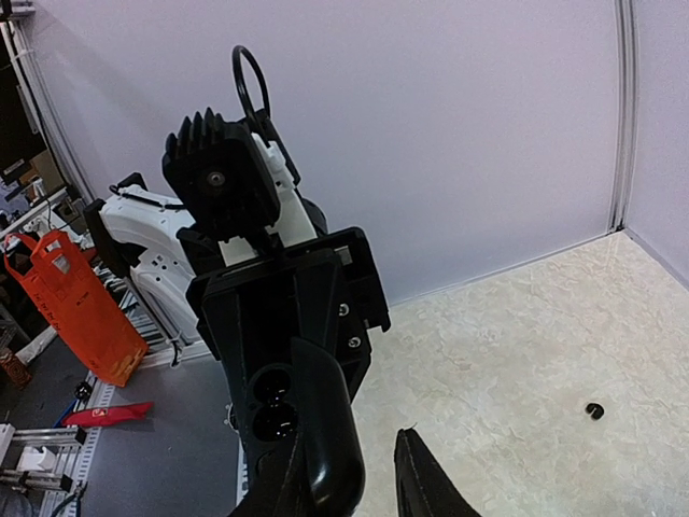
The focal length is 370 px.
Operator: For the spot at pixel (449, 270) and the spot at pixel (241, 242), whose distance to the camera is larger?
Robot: the spot at pixel (449, 270)
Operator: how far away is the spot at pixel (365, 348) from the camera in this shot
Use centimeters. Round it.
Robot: about 18 centimeters
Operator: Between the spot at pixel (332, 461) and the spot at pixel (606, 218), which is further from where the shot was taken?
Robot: the spot at pixel (606, 218)
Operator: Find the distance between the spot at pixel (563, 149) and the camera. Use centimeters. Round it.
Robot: about 60 centimeters
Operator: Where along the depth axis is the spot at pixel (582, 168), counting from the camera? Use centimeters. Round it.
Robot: about 62 centimeters
